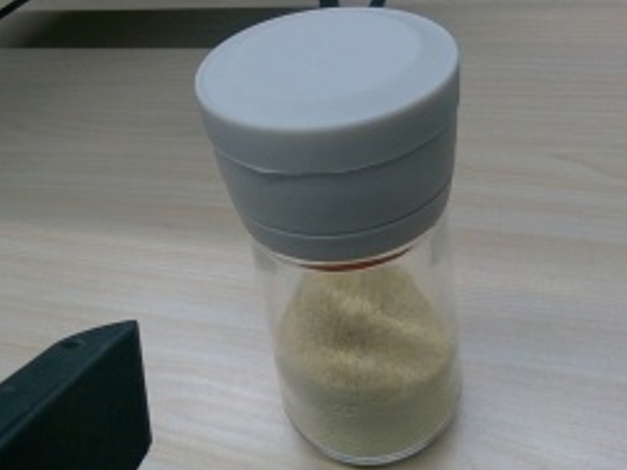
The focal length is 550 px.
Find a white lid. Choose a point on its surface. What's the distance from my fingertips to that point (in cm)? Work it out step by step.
Where the fingertips would meet: at (403, 331), depth ~ 11.2 cm
White lid: at (328, 85), depth ~ 10.9 cm
Ahead = object depth - fingertip depth = 10.9 - 11.2 = -0.3 cm
Right of the fingertips ~ -1.5 cm
Down from the fingertips ~ -4.9 cm
Straight-line distance = sqrt(ahead**2 + right**2 + down**2) = sqrt((-0.3)**2 + (-1.5)**2 + (-4.9)**2) = 5.1 cm
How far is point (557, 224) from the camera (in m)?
0.269
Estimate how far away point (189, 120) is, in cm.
37.4
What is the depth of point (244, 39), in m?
0.126
